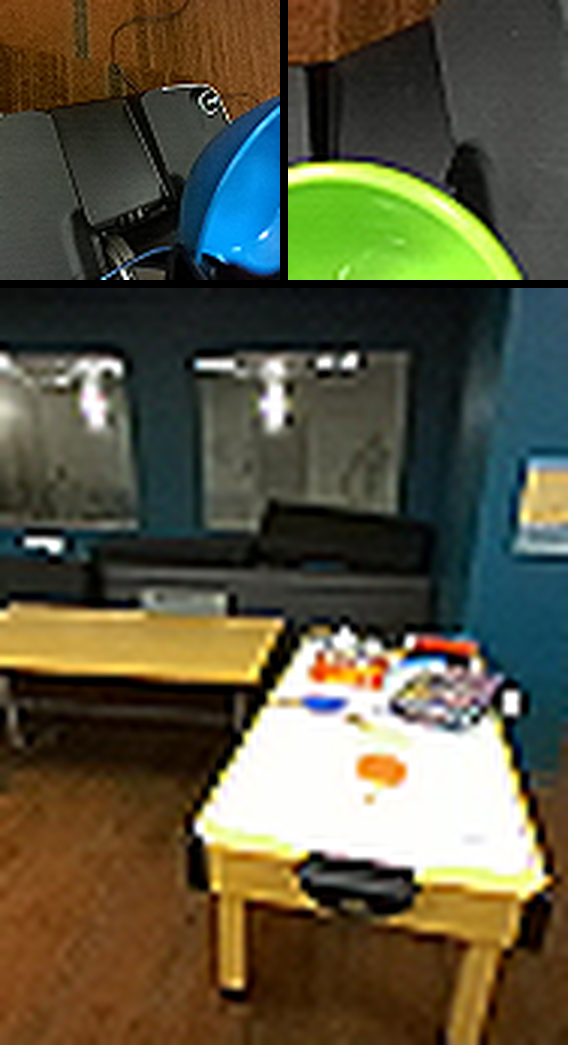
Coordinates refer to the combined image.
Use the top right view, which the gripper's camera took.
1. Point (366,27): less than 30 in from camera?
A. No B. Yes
A
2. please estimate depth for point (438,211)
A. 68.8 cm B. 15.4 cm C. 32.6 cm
B
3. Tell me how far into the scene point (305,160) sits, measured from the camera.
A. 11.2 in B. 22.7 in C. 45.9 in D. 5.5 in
B
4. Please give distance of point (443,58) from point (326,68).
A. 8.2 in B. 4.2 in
A
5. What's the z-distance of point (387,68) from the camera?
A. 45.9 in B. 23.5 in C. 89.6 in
B
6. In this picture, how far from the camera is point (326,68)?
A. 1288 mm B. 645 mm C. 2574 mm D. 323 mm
B
